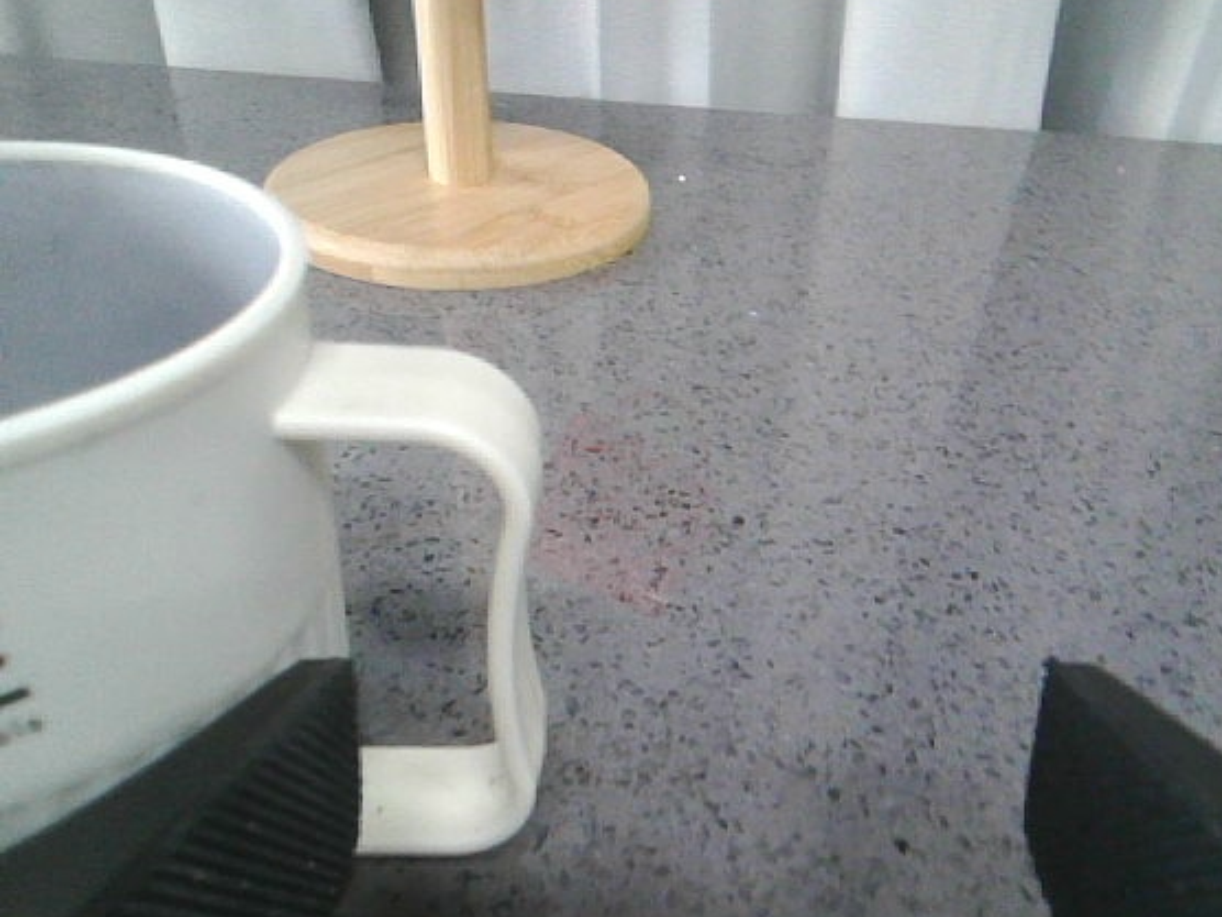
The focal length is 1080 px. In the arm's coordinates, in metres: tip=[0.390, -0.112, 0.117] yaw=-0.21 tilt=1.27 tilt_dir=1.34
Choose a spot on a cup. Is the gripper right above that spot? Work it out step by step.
Cup: at (154, 480)
Spot straight below the gripper: below the picture
Offset right in the picture ≈ -0.055 m
Offset up in the picture ≈ 0.008 m
Picture right, in the arm's axes = (cos(yaw), sin(yaw)) = (cos(-0.21), sin(-0.21)) = (0.978, -0.208)
Picture up, in the arm's axes = (-sin(yaw), cos(yaw)) = (0.208, 0.978)
Move = offset right × picture right + offset up × picture up = -0.055 × (0.978, -0.208) + 0.008 × (0.208, 0.978) = (-0.052, 0.019) m
Target = tip + move = (0.390, -0.112) + (-0.052, 0.019) = (0.338, -0.093) m
Distance to move = √((-0.052)² + 0.019²) = 0.055 m
Lined up (within 0.02 m)? 0.055 ≥ 0.02, so no
